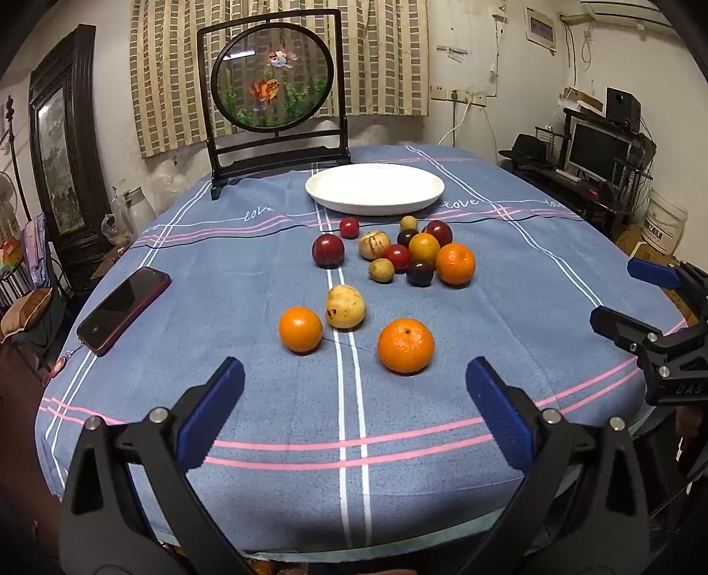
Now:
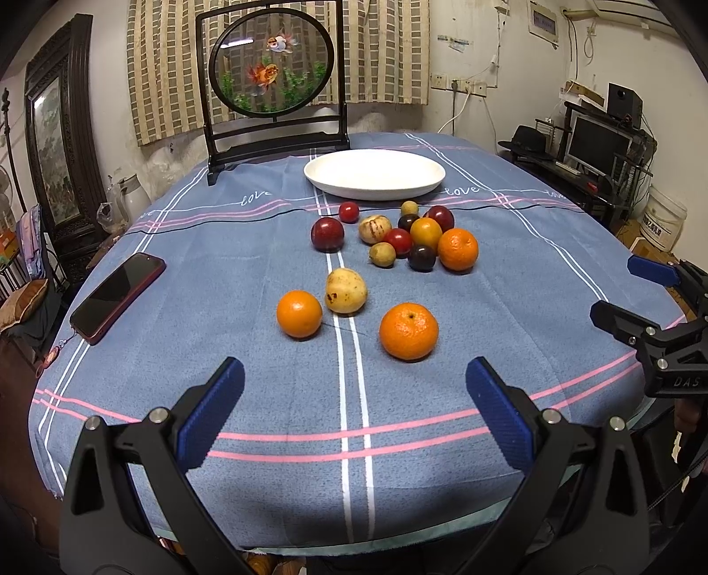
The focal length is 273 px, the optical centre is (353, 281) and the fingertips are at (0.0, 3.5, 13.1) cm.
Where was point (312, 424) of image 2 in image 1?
[312, 434]
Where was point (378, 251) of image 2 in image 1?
[377, 267]
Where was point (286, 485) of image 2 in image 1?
[287, 491]
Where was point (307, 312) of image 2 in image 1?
[308, 327]
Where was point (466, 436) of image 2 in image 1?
[460, 446]
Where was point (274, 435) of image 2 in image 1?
[275, 445]
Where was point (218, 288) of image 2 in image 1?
[222, 302]
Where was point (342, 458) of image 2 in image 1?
[340, 467]
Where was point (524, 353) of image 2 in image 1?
[519, 365]
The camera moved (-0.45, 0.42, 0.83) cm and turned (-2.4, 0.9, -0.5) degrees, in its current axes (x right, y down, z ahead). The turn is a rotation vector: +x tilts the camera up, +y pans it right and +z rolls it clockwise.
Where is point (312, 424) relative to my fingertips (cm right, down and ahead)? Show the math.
Same point in image 1: (312, 434)
Lens distortion: too large to triangulate
Depth by eye ≈ 15.0 cm
Right of the camera ≈ -2.6 cm
Down from the camera ≈ 8.9 cm
Offset = (right, down, depth) - fingertips = (-2.6, 8.9, 15.0) - (0.0, 3.5, 13.1) = (-2.6, 5.4, 1.9) cm
Between the fingers? no
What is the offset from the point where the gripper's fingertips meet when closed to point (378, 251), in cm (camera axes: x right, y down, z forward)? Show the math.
Same point in image 1: (377, 267)
Lens distortion: small
Without the rotation = (377, 267) rotated by (2.4, -0.9, 0.5) degrees = (373, 256)
Shift in x = 373 - 378 = -5 px, too small to triangulate
Depth by eye ≈ 27.8 cm
Right of the camera = (x - centre x) * depth / focal length = (378 - 353) * 27.8 / 273 = 2.5 cm
Down from the camera = (y - centre y) * depth / focal length = (251 - 281) * 27.8 / 273 = -3.1 cm
Offset = (right, down, depth) - fingertips = (2.5, -3.1, 27.8) - (0.0, 3.5, 13.1) = (2.5, -6.6, 14.7) cm
Between the fingers? no
